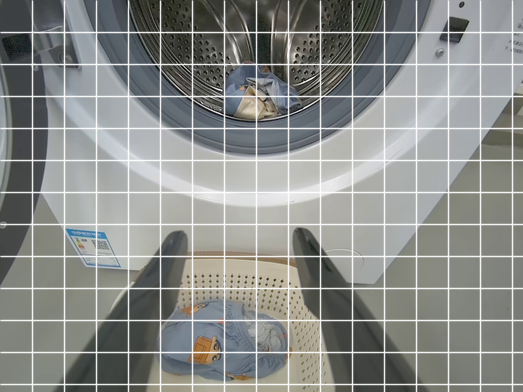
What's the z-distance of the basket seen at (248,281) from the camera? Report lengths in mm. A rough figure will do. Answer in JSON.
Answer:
{"estimate_mm": 449}
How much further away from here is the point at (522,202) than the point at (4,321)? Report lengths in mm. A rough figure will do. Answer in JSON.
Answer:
{"estimate_mm": 464}
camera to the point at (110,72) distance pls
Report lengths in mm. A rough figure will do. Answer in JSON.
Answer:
{"estimate_mm": 274}
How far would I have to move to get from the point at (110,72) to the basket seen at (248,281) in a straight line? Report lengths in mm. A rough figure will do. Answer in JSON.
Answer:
{"estimate_mm": 359}
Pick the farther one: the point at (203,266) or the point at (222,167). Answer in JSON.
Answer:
{"estimate": "point at (203,266)"}
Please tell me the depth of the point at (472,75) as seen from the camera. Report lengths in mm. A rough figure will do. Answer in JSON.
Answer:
{"estimate_mm": 275}
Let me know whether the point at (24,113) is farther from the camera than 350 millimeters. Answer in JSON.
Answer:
{"estimate": false}
